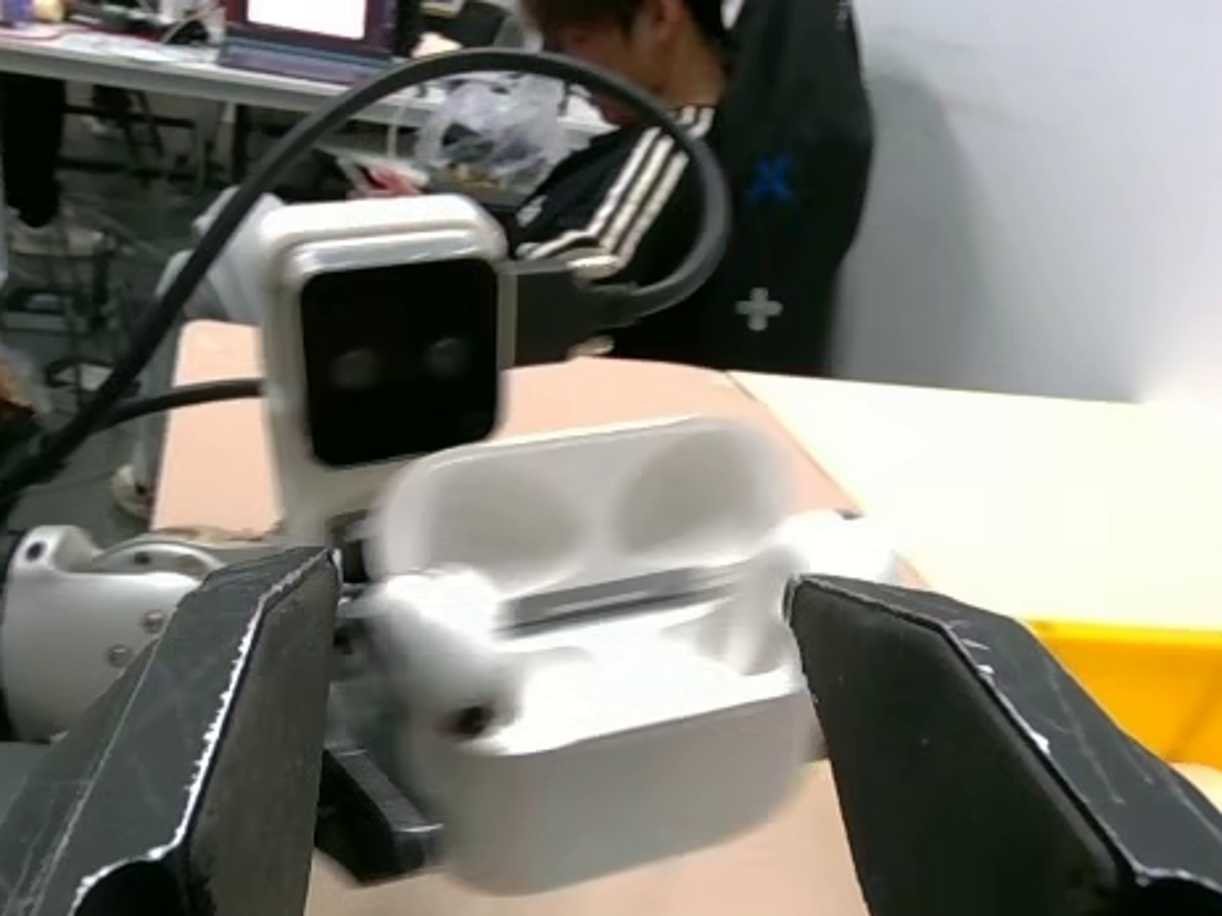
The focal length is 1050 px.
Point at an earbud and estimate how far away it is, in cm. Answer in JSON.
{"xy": [436, 621], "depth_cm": 13.0}
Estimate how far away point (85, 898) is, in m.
0.057
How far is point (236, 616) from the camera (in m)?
0.076
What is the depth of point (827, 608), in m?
0.098
